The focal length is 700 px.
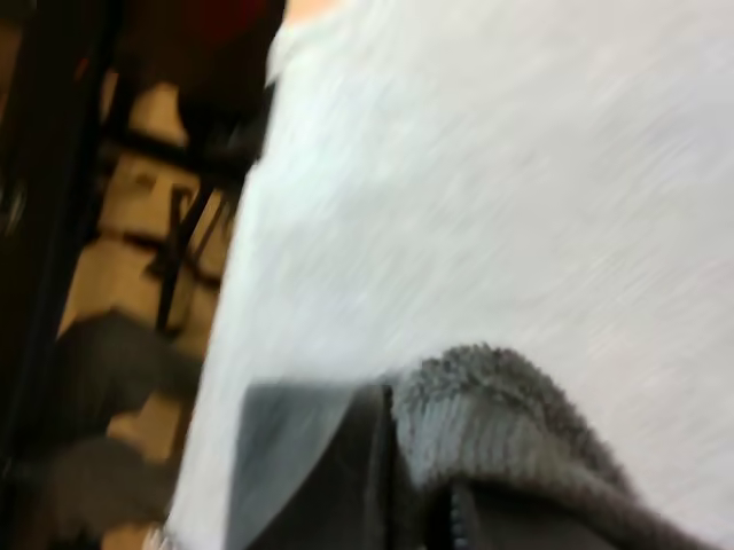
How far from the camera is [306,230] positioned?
0.481 meters

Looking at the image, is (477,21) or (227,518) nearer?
(477,21)

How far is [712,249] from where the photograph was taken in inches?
9.91

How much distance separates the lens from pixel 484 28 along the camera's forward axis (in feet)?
1.245

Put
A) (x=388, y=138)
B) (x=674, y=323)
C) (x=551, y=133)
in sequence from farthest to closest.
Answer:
(x=388, y=138)
(x=551, y=133)
(x=674, y=323)

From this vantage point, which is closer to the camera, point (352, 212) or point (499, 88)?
point (499, 88)

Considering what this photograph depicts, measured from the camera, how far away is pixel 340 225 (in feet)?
1.476

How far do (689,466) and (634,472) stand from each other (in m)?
0.021

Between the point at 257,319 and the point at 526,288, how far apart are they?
246 millimetres

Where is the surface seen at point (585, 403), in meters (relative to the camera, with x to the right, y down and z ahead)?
(0.083, 0.047, 0.278)

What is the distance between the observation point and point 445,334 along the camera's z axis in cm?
35.0

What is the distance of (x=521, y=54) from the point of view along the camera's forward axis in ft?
1.154

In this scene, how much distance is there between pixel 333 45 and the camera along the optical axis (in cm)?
51.0

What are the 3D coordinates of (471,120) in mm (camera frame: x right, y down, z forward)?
(51, -88, 371)

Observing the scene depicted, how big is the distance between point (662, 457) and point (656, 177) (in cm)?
10.8

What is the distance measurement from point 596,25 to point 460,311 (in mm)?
145

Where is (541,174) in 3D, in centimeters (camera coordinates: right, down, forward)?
(7.7, -5.1, 32.3)

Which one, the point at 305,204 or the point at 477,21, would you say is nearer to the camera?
the point at 477,21

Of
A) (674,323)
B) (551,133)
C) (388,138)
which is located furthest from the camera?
(388,138)

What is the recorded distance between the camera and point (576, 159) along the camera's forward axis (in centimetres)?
31.0

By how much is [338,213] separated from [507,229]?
0.150m

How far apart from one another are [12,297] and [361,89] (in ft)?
2.484

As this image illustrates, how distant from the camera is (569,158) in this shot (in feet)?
1.026
